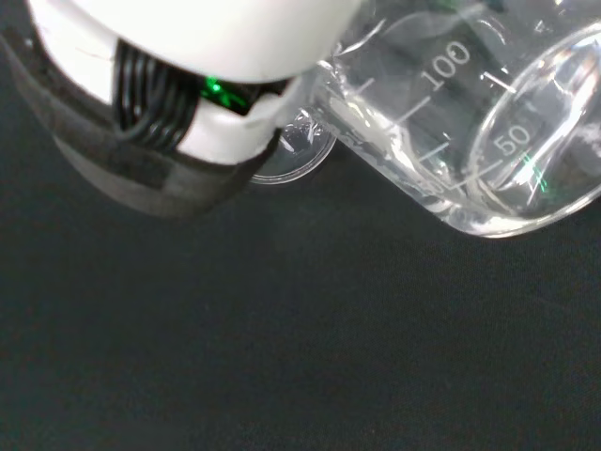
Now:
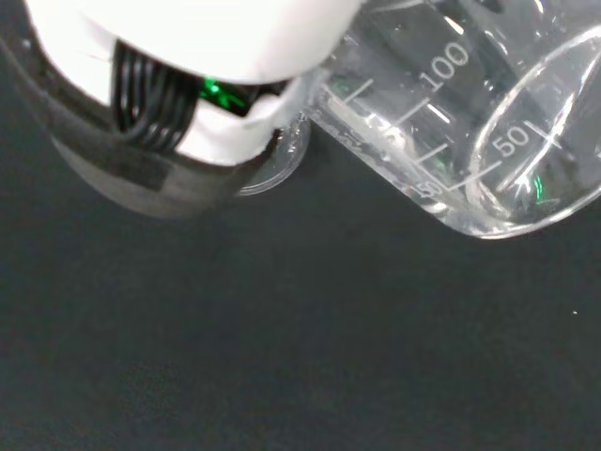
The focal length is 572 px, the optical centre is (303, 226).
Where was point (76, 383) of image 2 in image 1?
[143, 381]
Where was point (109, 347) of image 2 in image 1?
[171, 347]
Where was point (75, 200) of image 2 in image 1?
[143, 220]
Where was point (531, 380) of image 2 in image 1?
[582, 365]
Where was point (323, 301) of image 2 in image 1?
[365, 296]
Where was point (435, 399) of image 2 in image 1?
[480, 388]
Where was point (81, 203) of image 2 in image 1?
[148, 222]
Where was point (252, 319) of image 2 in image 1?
[297, 317]
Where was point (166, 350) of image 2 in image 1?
[221, 348]
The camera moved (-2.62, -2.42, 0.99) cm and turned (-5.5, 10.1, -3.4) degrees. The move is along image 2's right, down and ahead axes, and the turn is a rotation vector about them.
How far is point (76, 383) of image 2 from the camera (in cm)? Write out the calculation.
In image 1: (143, 381)
Lens distortion: small
Without the rotation = (143, 381) rotated by (5.5, -10.1, 3.4) degrees = (24, 319)
Disparity in y = 319 − 383 = -64 px
Pixels from centre = 319 − 226 = 93 px
Depth = (focal length × move down − pixels from centre × move ahead) ÷ disparity = (572 × (-2.42) − 93 × 0.99) ÷ (-64) = (-1384.24 − 92.07) ÷ (-64) = -1476.31 ÷ (-64) = 23.1 cm
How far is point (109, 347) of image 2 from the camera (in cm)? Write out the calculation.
In image 1: (171, 347)
Lens distortion: small
Without the rotation = (171, 347) rotated by (5.5, -10.1, 3.4) degrees = (56, 285)
Disparity in y = 285 − 347 = -62 px
Pixels from centre = 285 − 226 = 59 px
Depth = (focal length × move down − pixels from centre × move ahead) ÷ disparity = (572 × (-2.42) − 59 × 0.99) ÷ (-62) = (-1384.24 − 58.41) ÷ (-62) = -1442.65 ÷ (-62) = 23.3 cm
